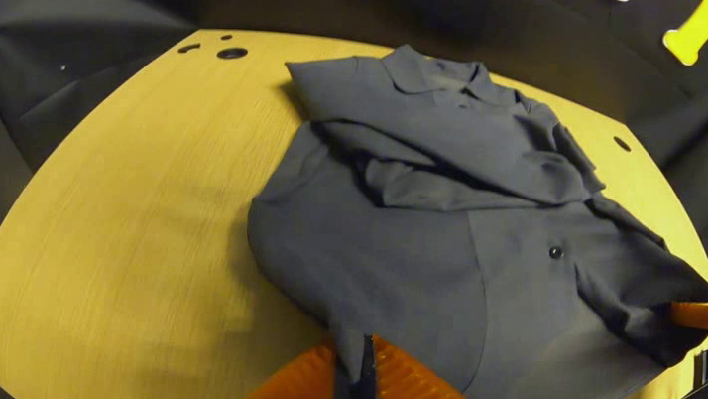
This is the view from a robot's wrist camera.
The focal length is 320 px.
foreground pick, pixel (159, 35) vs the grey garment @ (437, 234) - The grey garment @ (437, 234)
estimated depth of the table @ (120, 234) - 222mm
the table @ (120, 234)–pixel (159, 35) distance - 535mm
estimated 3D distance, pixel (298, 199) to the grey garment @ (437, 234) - 129mm
